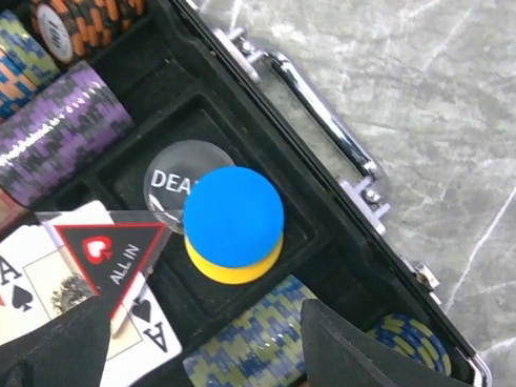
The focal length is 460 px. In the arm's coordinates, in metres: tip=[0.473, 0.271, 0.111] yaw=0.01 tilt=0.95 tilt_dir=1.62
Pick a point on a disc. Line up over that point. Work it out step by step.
Disc: at (232, 214)
Where the gripper would land: (219, 300)
Error right in the picture ≈ 0.006 m
Error up in the picture ≈ 0.043 m
Picture right, in the arm's axes = (cos(yaw), sin(yaw)) = (cos(0.01), sin(0.01)) = (1.000, 0.010)
Picture up, in the arm's axes = (-sin(yaw), cos(yaw)) = (-0.010, 1.000)
Move = error right × picture right + error up × picture up = 0.006 × (1.000, 0.010) + 0.043 × (-0.010, 1.000) = (0.006, 0.043) m
Goal = tip + move = (0.473, 0.271) + (0.006, 0.043) = (0.479, 0.314) m
Distance to move = √(0.006² + 0.043²) = 0.043 m
Lined up before moving (within 0.02 m)? 0.043 ≥ 0.02, so no
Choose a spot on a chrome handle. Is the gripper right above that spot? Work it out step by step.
Chrome handle: at (318, 105)
Where the gripper would land: (219, 300)
Error right in the picture ≈ 0.052 m
Error up in the picture ≈ 0.103 m
Picture right, in the arm's axes = (cos(yaw), sin(yaw)) = (cos(0.01), sin(0.01)) = (1.000, 0.010)
Picture up, in the arm's axes = (-sin(yaw), cos(yaw)) = (-0.010, 1.000)
Move = error right × picture right + error up × picture up = 0.052 × (1.000, 0.010) + 0.103 × (-0.010, 1.000) = (0.051, 0.104) m
Goal = tip + move = (0.473, 0.271) + (0.051, 0.104) = (0.524, 0.375) m
Distance to move = √(0.051² + 0.104²) = 0.116 m
Lined up (within 0.02 m)? 0.116 ≥ 0.02, so no
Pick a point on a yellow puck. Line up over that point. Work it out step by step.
Yellow puck: at (233, 273)
Where the gripper would land: (219, 300)
Error right in the picture ≈ 0.007 m
Error up in the picture ≈ 0.014 m
Picture right, in the arm's axes = (cos(yaw), sin(yaw)) = (cos(0.01), sin(0.01)) = (1.000, 0.010)
Picture up, in the arm's axes = (-sin(yaw), cos(yaw)) = (-0.010, 1.000)
Move = error right × picture right + error up × picture up = 0.007 × (1.000, 0.010) + 0.014 × (-0.010, 1.000) = (0.007, 0.014) m
Goal = tip + move = (0.473, 0.271) + (0.007, 0.014) = (0.480, 0.285) m
Distance to move = √(0.007² + 0.014²) = 0.016 m
Lined up before moving (within 0.02 m)? 0.016 < 0.02, so yes
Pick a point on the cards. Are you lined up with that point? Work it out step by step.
Cards: at (15, 294)
Where the gripper would land: (219, 300)
Error right in the picture ≈ -0.097 m
Error up in the picture ≈ 0.003 m
Picture right, in the arm's axes = (cos(yaw), sin(yaw)) = (cos(0.01), sin(0.01)) = (1.000, 0.010)
Picture up, in the arm's axes = (-sin(yaw), cos(yaw)) = (-0.010, 1.000)
Move = error right × picture right + error up × picture up = -0.097 × (1.000, 0.010) + 0.003 × (-0.010, 1.000) = (-0.097, 0.002) m
Goal = tip + move = (0.473, 0.271) + (-0.097, 0.002) = (0.376, 0.273) m
Distance to move = √((-0.097)² + 0.002²) = 0.097 m
Lined up (within 0.02 m)? 0.097 ≥ 0.02, so no
